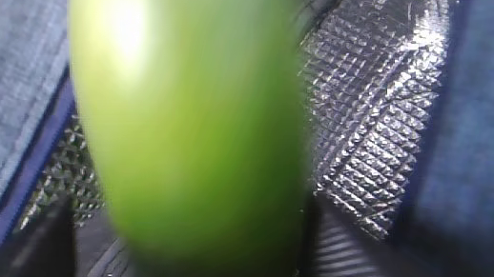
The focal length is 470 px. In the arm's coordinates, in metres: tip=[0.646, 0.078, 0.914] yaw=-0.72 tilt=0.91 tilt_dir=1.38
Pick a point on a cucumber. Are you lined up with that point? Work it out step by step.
Cucumber: pixel (190, 127)
Where the gripper would land if lowered vertically: (186, 226)
Offset right in the picture: about 0.025 m
Offset up in the picture: about 0.013 m
Picture right, in the arm's axes = (cos(yaw), sin(yaw)) = (cos(-0.72), sin(-0.72)) = (0.752, -0.659)
Picture up, in the arm's axes = (-sin(yaw), cos(yaw)) = (0.659, 0.752)
Move = offset right * picture right + offset up * picture up = 0.025 * (0.752, -0.659) + 0.013 * (0.659, 0.752) = (0.027, -0.007) m
Goal = tip + move = (0.646, 0.078) + (0.027, -0.007) = (0.673, 0.071) m
Distance to move = sqrt(0.027^2 + (-0.007)^2) = 0.028 m
Lined up (within 0.02 m)? 0.028 >= 0.02, so no
